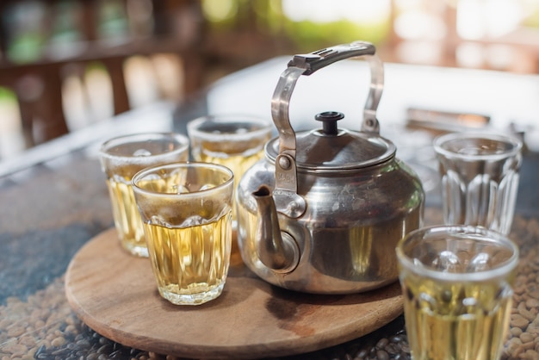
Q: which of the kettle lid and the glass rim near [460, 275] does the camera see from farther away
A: The kettle lid is further away.
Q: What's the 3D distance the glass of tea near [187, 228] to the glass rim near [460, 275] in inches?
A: Straight line: 8.8 in.
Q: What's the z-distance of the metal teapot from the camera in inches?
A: 28.5 in or so.
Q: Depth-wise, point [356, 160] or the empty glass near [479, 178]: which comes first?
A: Point [356, 160] is closest.
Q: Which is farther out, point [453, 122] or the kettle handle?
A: It would be point [453, 122].
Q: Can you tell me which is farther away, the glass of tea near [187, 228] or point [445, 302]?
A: My answer is the glass of tea near [187, 228].
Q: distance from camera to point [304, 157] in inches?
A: The camera is 29.1 in from point [304, 157].
